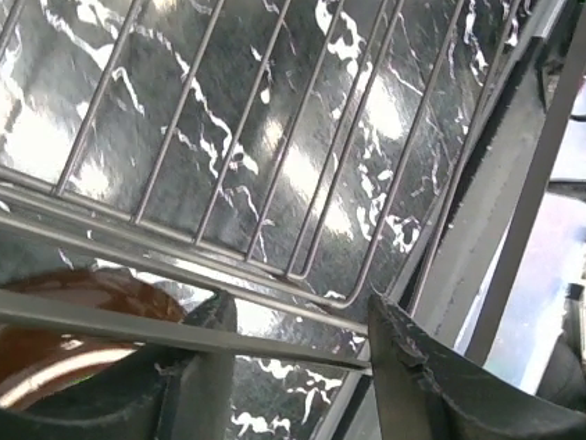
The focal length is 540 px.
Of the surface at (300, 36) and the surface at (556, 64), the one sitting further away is the surface at (556, 64).
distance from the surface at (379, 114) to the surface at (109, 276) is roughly 196 mm
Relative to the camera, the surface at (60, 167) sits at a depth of 190 mm.
